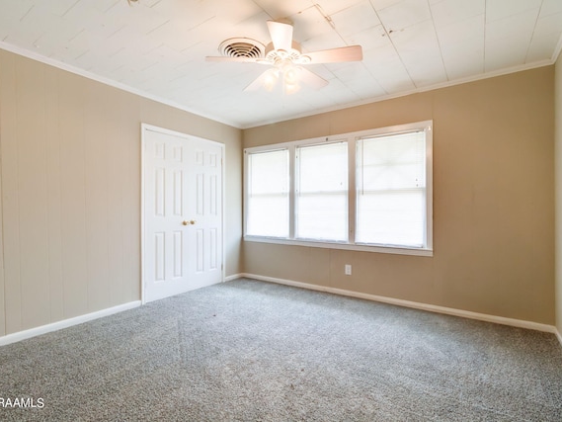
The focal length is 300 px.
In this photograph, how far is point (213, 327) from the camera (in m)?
2.87

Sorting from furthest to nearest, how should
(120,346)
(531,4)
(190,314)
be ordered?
(190,314)
(120,346)
(531,4)

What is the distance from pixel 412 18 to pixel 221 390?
9.44 ft

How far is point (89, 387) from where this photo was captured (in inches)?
73.9

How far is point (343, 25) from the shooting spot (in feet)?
7.28

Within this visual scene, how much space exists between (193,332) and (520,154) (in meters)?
3.57

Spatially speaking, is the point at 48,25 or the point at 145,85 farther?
the point at 145,85

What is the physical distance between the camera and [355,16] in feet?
6.96

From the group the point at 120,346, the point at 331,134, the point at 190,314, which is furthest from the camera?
the point at 331,134

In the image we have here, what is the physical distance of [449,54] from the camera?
2697 millimetres

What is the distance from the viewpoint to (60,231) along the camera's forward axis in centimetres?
279

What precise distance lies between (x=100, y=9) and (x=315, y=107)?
104 inches

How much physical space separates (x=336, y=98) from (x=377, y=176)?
3.60ft

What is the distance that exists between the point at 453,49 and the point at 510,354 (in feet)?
8.40

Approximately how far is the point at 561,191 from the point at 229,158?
391cm

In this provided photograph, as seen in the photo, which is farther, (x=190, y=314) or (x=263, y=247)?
(x=263, y=247)

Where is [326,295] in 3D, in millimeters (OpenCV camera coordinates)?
(595, 1122, 3930)

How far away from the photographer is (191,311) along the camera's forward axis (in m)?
3.30

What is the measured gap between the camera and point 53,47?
8.20 feet

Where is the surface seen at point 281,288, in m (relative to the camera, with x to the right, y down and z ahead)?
(-0.01, 1.12, 4.29)

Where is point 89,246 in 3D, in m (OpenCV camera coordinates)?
(-1.99, 0.37, 3.01)

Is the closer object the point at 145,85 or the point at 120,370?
the point at 120,370

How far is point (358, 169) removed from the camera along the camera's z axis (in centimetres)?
385
